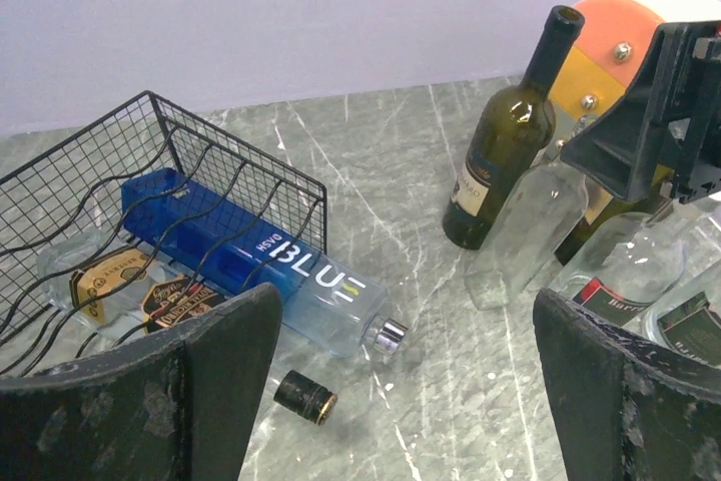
**Would the dark bottle near (x=514, y=130) have to move leftward in the picture to reach its centre?**
Yes

**Suppose the picture were reflected as in a mirror. Where would the dark bottle near (x=514, y=130) sit relative to the gripper, left or right?**
Left

